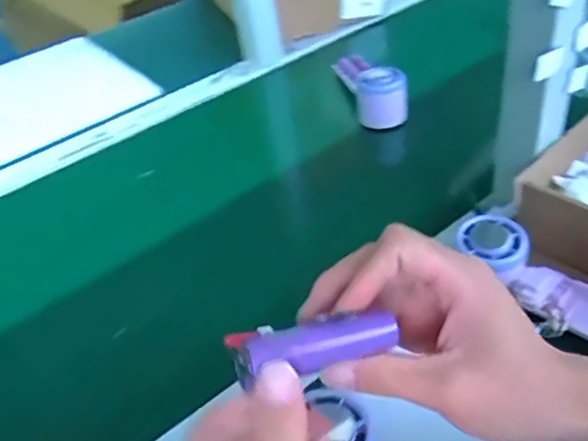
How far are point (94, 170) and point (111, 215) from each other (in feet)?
0.21

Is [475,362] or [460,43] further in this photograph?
[460,43]

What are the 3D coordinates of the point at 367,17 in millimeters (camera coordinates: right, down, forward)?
(110, -304, 879)

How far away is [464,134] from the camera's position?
0.72 metres

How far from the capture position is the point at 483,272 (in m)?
0.24

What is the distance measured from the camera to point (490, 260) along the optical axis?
17.35 inches

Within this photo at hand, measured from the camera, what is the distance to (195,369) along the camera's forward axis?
0.84m

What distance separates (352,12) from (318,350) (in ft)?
2.39

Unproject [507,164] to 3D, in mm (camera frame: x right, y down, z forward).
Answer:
(200, -53, 538)

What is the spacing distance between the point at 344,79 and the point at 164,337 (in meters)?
0.43

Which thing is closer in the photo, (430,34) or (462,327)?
(462,327)

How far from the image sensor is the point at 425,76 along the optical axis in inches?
33.33

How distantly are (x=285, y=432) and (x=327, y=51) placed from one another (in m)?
0.72

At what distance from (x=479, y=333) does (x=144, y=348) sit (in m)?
0.64

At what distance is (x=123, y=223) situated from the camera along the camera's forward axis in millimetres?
808

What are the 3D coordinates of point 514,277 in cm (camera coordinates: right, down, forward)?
(16.9, 4.4, 44.1)

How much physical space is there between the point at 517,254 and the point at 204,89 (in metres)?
0.53

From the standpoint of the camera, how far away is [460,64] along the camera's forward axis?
0.80 meters

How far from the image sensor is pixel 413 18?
0.84m

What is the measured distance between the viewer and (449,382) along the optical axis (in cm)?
24.0

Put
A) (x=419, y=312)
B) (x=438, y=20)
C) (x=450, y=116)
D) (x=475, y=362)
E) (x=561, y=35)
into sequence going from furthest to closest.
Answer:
1. (x=438, y=20)
2. (x=450, y=116)
3. (x=561, y=35)
4. (x=419, y=312)
5. (x=475, y=362)

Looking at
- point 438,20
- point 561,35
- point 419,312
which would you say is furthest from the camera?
point 438,20

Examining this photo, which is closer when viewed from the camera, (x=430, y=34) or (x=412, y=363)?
(x=412, y=363)
